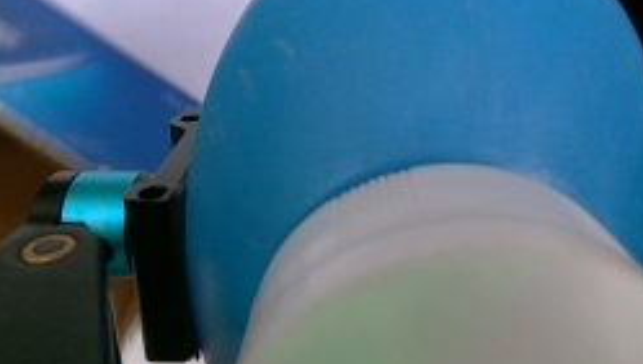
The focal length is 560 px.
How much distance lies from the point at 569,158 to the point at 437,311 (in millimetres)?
39

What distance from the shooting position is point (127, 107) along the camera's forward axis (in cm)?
29.1

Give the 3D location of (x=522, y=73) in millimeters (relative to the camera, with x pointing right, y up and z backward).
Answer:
(31, 16, -83)

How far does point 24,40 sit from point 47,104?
0.210ft

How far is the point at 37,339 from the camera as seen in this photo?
0.229 feet

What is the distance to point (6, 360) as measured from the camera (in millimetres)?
67

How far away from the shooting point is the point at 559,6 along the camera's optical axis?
8.8 cm

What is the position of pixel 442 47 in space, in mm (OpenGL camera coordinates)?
(18, 20, -82)

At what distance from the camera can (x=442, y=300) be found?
58mm

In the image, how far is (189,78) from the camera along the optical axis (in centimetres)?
37.2

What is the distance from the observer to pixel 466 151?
7.9 cm

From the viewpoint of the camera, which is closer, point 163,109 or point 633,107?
point 633,107

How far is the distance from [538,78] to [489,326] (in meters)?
0.044

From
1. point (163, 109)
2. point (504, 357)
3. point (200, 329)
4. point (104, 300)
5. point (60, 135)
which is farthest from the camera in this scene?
point (163, 109)

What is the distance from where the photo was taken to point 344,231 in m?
0.071

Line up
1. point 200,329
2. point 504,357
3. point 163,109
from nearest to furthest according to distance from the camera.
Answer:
point 504,357
point 200,329
point 163,109

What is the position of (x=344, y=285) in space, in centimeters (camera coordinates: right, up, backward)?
(0.3, -1.1, -6.2)

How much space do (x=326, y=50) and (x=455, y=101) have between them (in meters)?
0.021

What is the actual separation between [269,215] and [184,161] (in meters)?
0.032

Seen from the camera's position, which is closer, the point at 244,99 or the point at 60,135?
the point at 244,99

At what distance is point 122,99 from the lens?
0.296m

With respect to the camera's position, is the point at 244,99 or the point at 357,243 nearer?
the point at 357,243

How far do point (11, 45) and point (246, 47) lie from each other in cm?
21.8
